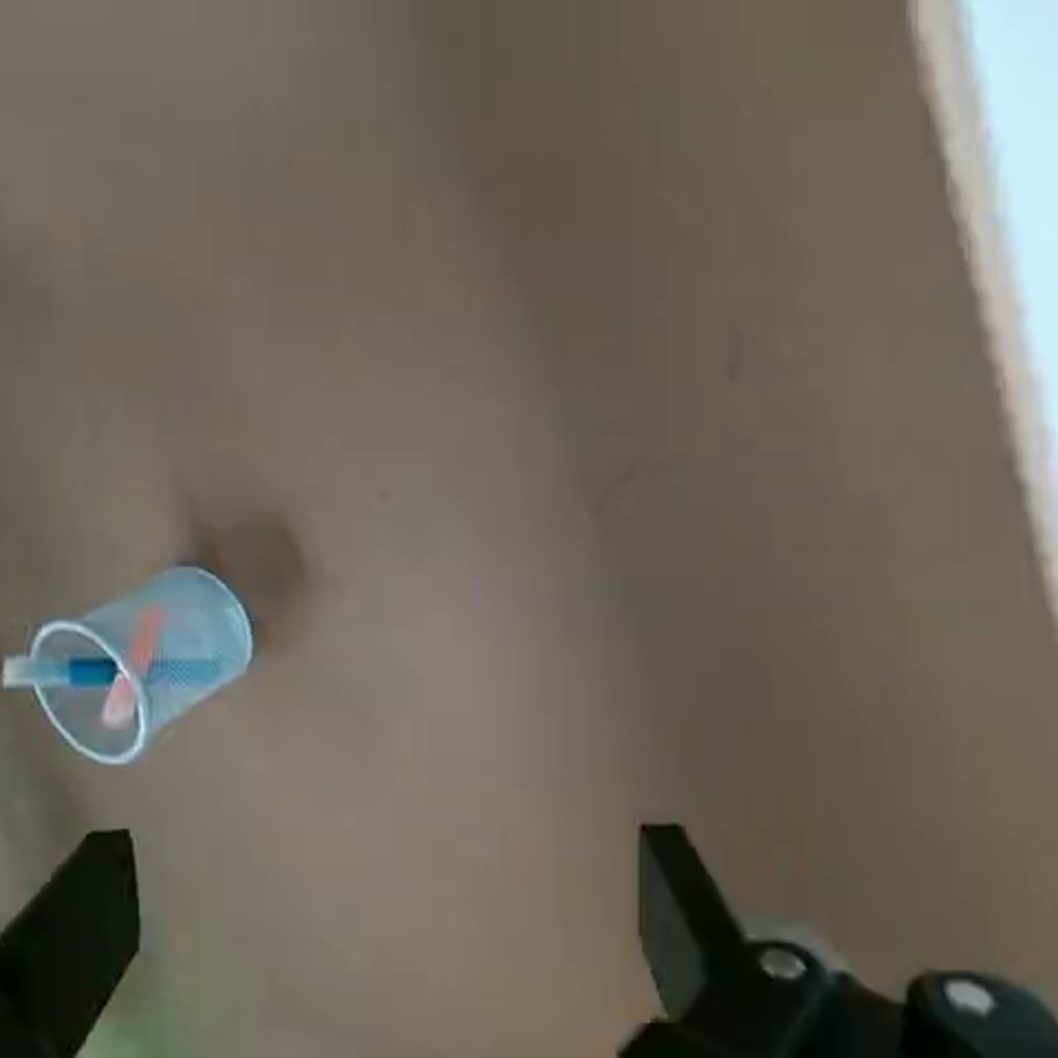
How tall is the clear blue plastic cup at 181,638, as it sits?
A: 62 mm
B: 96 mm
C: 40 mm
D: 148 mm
B
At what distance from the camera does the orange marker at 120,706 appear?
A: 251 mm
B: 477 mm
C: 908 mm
B
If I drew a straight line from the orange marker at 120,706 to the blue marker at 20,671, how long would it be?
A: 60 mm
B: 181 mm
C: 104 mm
A
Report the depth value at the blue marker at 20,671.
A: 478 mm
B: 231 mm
A
